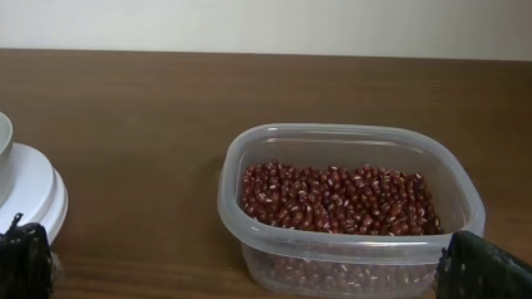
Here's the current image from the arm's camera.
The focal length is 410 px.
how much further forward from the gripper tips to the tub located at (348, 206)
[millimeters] 158 mm
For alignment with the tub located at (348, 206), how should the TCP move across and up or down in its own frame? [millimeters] 67 mm to the right, 117 mm down
